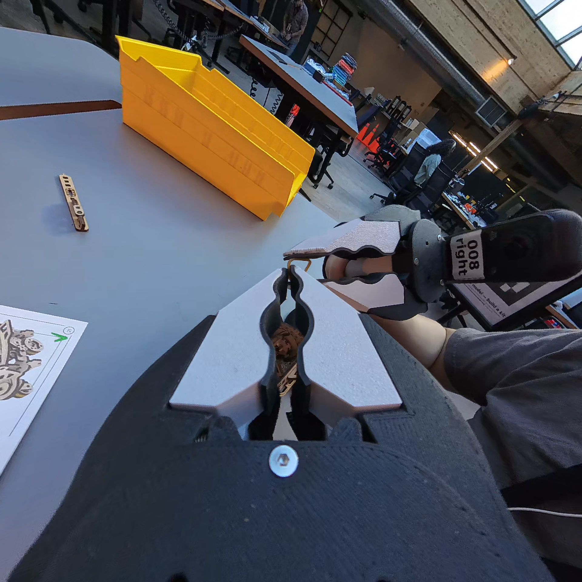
### How far off is the yellow bin at (204, 132) from whoever took this picture (mm)? Just the number.
358

### I need to know: is the printed sheet at (31, 362) nearer the camera than the grey table at (157, 236) is?
Yep

### Which is nearer to us in this shot, the surface at (409, 158) or the loose wooden strip at (73, 203)?
loose wooden strip at (73, 203)

